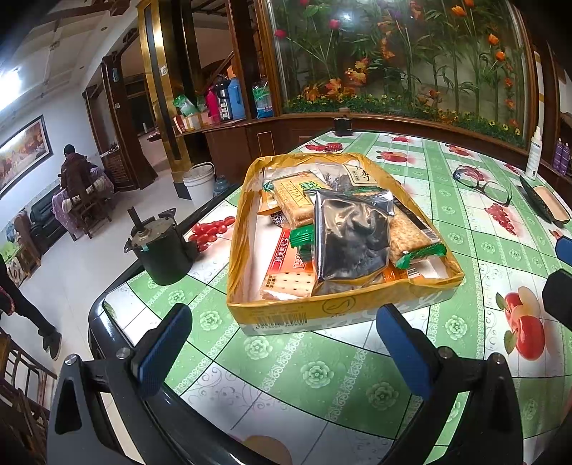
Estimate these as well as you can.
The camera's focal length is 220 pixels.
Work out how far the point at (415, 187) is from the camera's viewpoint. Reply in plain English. The range from the camera to the point at (415, 187) is 0.319 m.
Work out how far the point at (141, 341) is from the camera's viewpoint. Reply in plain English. The range from the camera to the point at (141, 341) is 0.068 m.
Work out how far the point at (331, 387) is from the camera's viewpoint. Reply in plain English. The range from the camera to the point at (331, 387) is 0.122 m.
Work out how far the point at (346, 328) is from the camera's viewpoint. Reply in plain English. The range from the camera to the point at (346, 328) is 0.157 m.
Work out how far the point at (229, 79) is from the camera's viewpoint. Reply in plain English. The range from the camera to the point at (229, 79) is 1.401 m.
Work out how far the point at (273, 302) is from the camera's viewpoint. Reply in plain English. The range from the camera to the point at (273, 302) is 0.133 m.
